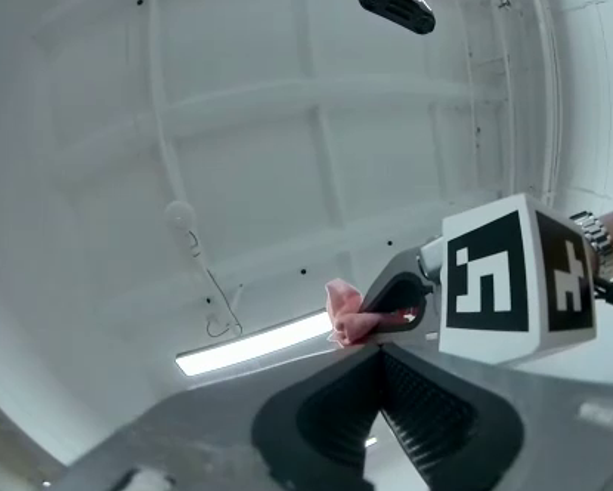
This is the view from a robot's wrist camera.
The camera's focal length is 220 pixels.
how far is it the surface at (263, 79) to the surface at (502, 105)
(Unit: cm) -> 343.6 centimeters
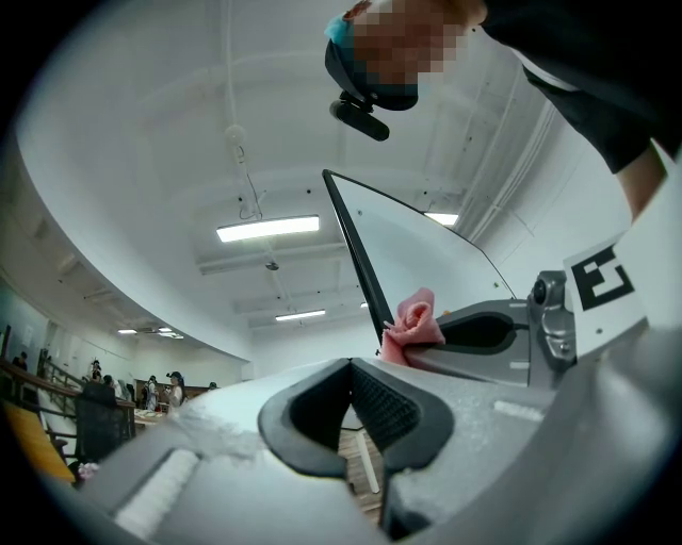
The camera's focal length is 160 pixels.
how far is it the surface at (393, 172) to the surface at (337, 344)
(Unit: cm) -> 509.0 centimeters
